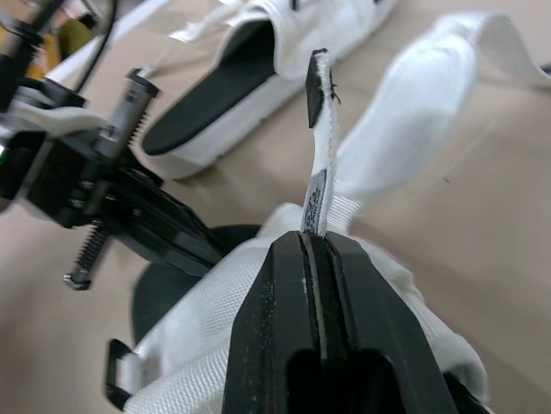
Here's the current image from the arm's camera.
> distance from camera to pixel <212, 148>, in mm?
That's 261 mm.
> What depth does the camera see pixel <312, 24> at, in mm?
Somewhere near 262 mm.
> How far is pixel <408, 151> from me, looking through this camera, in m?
I'd estimate 0.140 m.
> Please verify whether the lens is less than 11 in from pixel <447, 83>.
Yep
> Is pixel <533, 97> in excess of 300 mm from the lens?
Nope
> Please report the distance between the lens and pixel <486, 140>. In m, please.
0.177 m.
